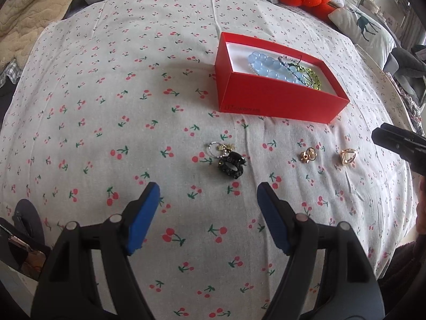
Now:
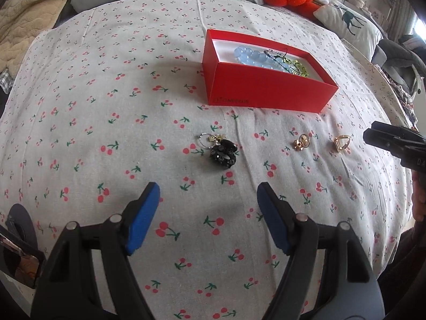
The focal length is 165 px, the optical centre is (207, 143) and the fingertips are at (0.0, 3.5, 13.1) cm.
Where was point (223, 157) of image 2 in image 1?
[231, 169]
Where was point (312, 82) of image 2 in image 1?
[324, 95]
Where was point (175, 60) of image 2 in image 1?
[187, 61]
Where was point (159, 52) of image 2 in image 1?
[171, 52]
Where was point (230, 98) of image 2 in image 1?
[242, 106]
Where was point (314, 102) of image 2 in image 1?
[324, 113]
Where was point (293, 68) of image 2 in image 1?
[306, 76]
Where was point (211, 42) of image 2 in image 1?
[224, 45]
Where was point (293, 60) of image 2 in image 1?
[307, 68]
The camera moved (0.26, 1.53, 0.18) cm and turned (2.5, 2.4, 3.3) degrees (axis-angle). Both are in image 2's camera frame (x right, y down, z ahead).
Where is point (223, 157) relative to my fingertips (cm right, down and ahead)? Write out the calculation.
Match in image 1: (231, 169)
Lens distortion: small
Without the rotation = (231, 169) rotated by (-2.5, -2.4, -3.3) degrees = (226, 175)
Parallax in y = 175 - 157 = 18 px
Pixels from centre = 175 - 143 = 32 px
Depth = (focal length * move down - pixels from centre * move ahead) / parallax = (165 * 1.53 - 32 * 0.18) / 18 = (252.45 - 5.76) / 18 = 246.69 / 18 = 13.7 cm
Right of the camera = (x - centre x) * depth / focal length = (223 - 207) * 13.7 / 165 = 1.3 cm
Down from the camera = (y - centre y) * depth / focal length = (157 - 143) * 13.7 / 165 = 1.2 cm
Offset = (right, down, depth) - fingertips = (1.3, 1.2, 13.7) - (0.0, 3.5, 13.1) = (1.3, -2.3, 0.6) cm
If I closed now, would that point be between the fingertips? no
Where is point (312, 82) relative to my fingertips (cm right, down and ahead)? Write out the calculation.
Match in image 1: (324, 95)
Lens distortion: large, but it mostly cancels out here
Without the rotation = (324, 95) rotated by (-2.5, -2.4, -3.3) degrees = (310, 98)
Parallax in y = 98 - 82 = 16 px
Pixels from centre = 98 - 143 = -45 px
Depth = (focal length * move down - pixels from centre * move ahead) / parallax = (165 * 1.53 - (-45) * 0.18) / 16 = (252.45 - (-8.1)) / 16 = 260.55 / 16 = 16.3 cm
Right of the camera: about 13.0 cm
Down from the camera: about -7.4 cm
Offset = (right, down, depth) - fingertips = (13.0, -7.4, 16.3) - (0.0, 3.5, 13.1) = (13.0, -10.9, 3.2) cm
If I closed now, would that point be between the fingertips? no
